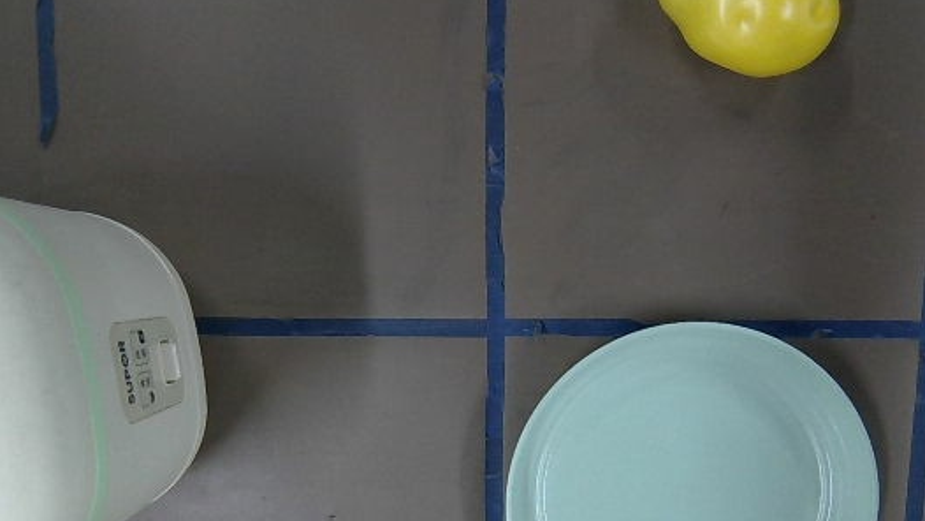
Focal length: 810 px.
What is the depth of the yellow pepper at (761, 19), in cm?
38.8
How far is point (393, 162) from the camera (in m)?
0.45
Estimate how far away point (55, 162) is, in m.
0.45
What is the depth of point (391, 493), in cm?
47.4
